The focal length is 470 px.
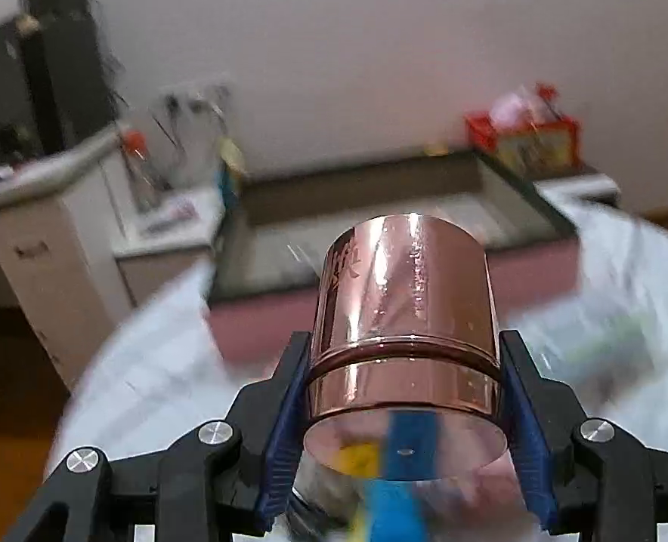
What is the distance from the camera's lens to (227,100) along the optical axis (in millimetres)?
1357

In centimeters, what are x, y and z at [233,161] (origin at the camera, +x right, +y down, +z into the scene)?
(-29.8, -30.9, 130.4)

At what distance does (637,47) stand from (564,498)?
1.800 m

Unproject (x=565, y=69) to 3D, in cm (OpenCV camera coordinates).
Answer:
(77.0, -67.4, 132.0)

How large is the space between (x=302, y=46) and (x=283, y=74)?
103 millimetres

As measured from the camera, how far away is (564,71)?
4.341 ft

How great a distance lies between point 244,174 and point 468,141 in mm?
725

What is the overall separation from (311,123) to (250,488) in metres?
1.422

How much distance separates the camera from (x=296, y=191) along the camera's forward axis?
50.7 centimetres

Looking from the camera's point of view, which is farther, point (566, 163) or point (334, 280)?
point (566, 163)

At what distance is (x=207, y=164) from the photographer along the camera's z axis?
4.727 ft

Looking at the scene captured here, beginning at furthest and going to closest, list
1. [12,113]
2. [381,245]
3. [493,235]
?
1. [12,113]
2. [493,235]
3. [381,245]

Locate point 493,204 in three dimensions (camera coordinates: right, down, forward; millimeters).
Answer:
(168, -69, 466)

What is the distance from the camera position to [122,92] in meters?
1.324

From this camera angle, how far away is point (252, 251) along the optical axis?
1.534 ft

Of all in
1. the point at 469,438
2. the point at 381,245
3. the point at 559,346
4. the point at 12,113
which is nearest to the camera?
the point at 469,438

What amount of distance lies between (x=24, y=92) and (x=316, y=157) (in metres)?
0.934

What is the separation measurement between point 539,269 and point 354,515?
0.709 feet

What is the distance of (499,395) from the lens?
9.0cm

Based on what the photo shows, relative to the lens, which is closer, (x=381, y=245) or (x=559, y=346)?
(x=381, y=245)

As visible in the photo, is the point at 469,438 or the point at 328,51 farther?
the point at 328,51

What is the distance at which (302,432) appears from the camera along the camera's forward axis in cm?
9.4

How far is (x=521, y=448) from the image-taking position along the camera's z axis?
0.265 feet
